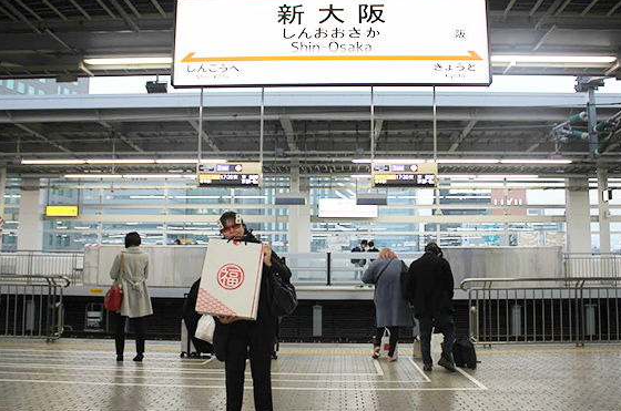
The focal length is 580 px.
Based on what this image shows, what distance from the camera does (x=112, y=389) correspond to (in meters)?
5.89

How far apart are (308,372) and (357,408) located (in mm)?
1880

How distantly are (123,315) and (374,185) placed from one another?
827 centimetres

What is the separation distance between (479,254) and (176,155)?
13049 mm

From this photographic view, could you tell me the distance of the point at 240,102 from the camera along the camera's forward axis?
678 inches

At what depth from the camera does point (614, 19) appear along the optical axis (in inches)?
321

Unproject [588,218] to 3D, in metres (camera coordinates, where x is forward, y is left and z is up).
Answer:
(26.33, -12.62, -0.60)

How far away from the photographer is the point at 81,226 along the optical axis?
27.5 m

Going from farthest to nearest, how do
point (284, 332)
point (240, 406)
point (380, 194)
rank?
point (380, 194) → point (284, 332) → point (240, 406)

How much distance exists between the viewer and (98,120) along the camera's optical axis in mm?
17935

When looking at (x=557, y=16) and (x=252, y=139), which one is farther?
(x=252, y=139)

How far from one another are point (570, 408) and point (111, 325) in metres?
12.6

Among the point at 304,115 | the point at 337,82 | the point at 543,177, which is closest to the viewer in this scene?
the point at 337,82

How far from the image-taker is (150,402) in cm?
534

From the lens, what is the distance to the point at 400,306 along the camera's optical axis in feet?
25.4

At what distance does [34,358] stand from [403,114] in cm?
1225

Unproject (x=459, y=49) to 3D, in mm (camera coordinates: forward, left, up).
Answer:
(6311, -1622, 1700)

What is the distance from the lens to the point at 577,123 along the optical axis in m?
16.9

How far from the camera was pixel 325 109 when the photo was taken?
1738cm

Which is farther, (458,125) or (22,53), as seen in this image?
(458,125)

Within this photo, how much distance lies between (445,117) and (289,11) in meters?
11.3

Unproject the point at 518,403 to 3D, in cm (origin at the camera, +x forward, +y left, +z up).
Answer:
(536, -191, -183)

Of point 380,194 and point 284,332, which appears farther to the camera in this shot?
point 380,194
